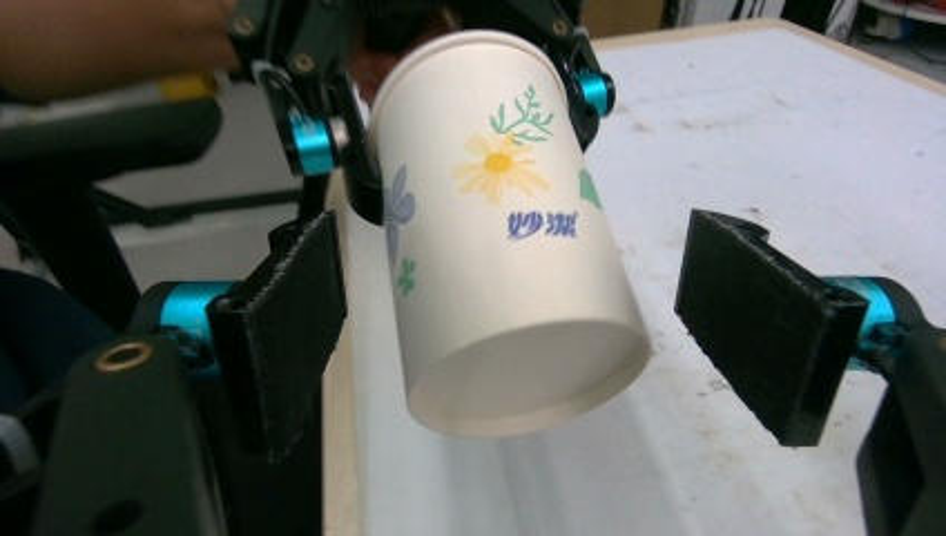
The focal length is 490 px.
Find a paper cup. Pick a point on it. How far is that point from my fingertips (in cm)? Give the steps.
Where the fingertips would meet: pixel (511, 295), depth: about 11.2 cm
Paper cup: pixel (523, 333), depth: about 8.6 cm
Ahead = object depth - fingertip depth = 8.6 - 11.2 = -2.6 cm
Right of the fingertips: about 0.0 cm
Down from the fingertips: about 0.5 cm
Total distance = sqrt(ahead^2 + right^2 + down^2) = sqrt((-2.6)^2 + 0.0^2 + 0.5^2) = 2.6 cm
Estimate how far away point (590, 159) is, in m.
0.368
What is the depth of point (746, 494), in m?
0.183
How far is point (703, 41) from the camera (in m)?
0.536
